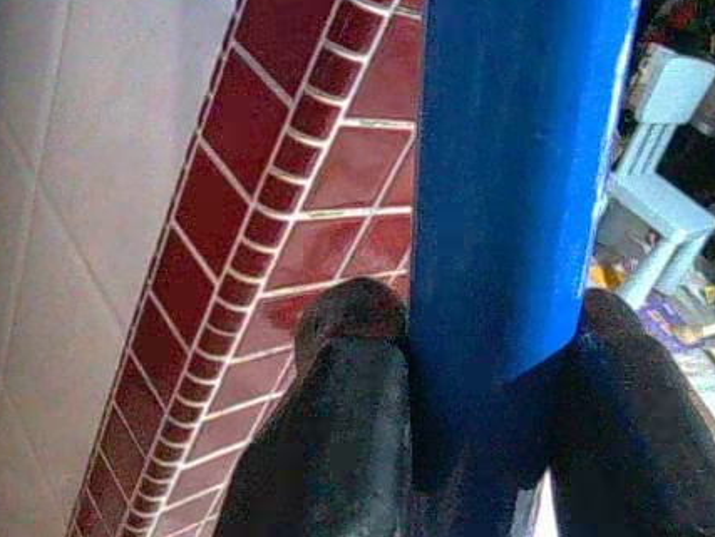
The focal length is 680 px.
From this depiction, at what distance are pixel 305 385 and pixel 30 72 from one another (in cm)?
47.2

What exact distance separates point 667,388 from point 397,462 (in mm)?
29

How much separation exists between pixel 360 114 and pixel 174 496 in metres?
0.276

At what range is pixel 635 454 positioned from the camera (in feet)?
0.202

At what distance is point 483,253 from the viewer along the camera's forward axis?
0.227ft

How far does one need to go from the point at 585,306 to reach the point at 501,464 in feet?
0.073

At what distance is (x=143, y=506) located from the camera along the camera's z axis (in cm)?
41.5

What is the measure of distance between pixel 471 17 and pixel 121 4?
351 mm

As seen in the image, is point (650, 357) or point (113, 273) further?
point (113, 273)

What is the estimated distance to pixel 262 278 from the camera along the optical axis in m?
0.294

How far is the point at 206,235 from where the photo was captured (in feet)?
0.990

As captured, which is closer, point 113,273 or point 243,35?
point 243,35

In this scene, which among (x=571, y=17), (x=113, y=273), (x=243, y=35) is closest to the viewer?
(x=571, y=17)

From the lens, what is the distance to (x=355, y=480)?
0.060 metres

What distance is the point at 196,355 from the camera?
32.8 centimetres

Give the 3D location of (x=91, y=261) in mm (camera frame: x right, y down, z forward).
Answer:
(-168, -4, 441)

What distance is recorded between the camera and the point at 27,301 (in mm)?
541

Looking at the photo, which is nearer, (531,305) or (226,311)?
(531,305)

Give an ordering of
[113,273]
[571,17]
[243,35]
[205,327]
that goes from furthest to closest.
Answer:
1. [113,273]
2. [205,327]
3. [243,35]
4. [571,17]

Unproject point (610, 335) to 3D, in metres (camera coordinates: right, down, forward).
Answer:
(0.030, 0.008, 0.077)

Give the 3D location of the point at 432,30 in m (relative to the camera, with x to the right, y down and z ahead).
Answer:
(0.008, -0.024, 0.067)

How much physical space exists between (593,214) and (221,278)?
9.56 inches

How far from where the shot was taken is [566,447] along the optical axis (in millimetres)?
78
